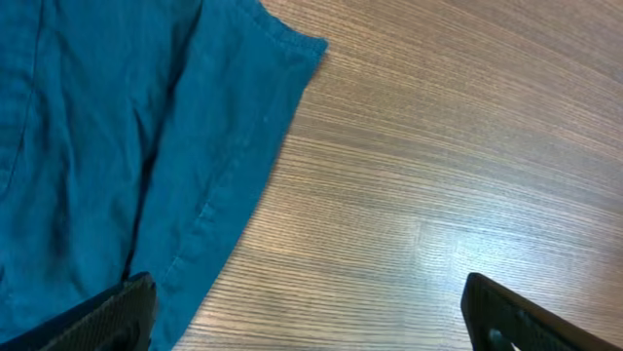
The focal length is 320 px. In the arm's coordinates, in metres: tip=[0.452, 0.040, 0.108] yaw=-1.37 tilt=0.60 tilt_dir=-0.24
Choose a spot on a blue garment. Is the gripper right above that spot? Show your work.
Blue garment: at (152, 87)
Going straight down, the gripper lands at: (260, 240)
Error right in the image ≈ -0.065 m
Error up in the image ≈ 0.090 m
Image right, in the arm's axes = (cos(yaw), sin(yaw)) = (cos(-1.37), sin(-1.37)) = (0.199, -0.980)
Image up, in the arm's axes = (-sin(yaw), cos(yaw)) = (0.980, 0.199)
Move = error right × image right + error up × image up = -0.065 × (0.199, -0.980) + 0.090 × (0.980, 0.199) = (0.075, 0.082) m
Target = tip + move = (0.452, 0.040) + (0.075, 0.082) = (0.527, 0.122) m
Distance to move = √(0.075² + 0.082²) = 0.111 m
Lined up (within 0.02 m)? 0.111 ≥ 0.02, so no
